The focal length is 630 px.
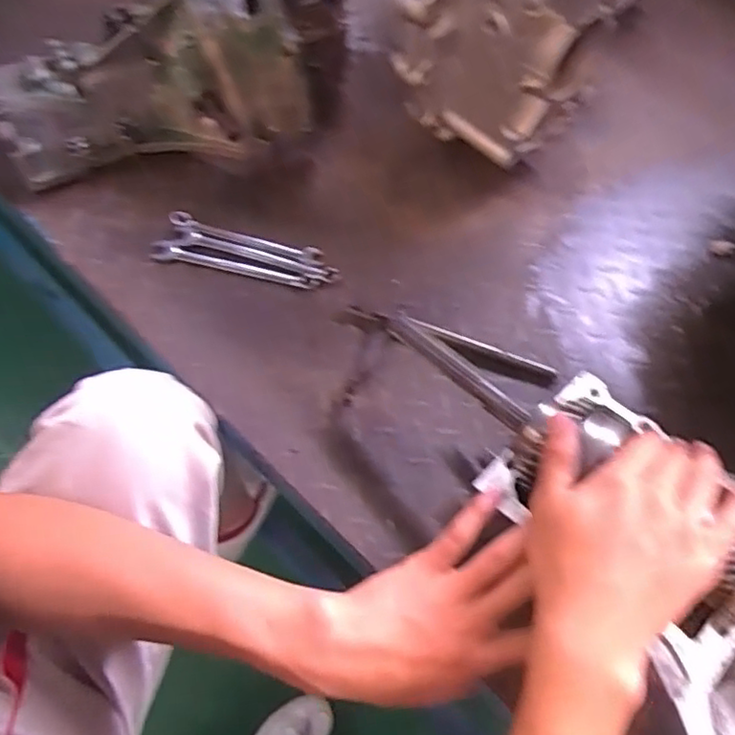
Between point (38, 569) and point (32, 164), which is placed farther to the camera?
point (32, 164)

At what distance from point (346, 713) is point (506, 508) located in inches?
28.14

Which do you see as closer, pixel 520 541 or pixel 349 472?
pixel 520 541

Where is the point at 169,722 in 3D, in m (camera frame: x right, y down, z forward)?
(-0.307, 0.550, 0.972)

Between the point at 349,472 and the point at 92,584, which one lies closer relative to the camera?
the point at 92,584

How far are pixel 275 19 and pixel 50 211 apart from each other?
0.291m

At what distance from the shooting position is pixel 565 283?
0.652 m

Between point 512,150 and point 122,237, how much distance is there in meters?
0.403

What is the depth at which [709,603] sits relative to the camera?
14.90 inches

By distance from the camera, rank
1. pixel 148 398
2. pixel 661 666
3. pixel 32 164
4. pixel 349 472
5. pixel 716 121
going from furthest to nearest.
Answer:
1. pixel 716 121
2. pixel 32 164
3. pixel 349 472
4. pixel 148 398
5. pixel 661 666

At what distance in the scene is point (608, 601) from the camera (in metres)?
0.336

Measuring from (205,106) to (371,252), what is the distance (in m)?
0.227

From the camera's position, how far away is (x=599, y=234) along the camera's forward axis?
69.6 centimetres

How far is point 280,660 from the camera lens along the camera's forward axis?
1.200 feet

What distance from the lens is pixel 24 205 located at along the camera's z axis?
2.034 ft

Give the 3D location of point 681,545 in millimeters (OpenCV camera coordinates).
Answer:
(175, 99, 349)

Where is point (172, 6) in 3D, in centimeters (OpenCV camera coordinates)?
(-18.4, -34.2, 59.3)

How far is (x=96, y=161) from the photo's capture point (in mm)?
649

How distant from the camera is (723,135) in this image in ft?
2.787

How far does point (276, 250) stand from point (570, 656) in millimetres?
451

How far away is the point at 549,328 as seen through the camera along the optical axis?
0.625m

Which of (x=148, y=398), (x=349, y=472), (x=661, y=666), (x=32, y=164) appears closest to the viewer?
(x=661, y=666)

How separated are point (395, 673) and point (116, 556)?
182 mm
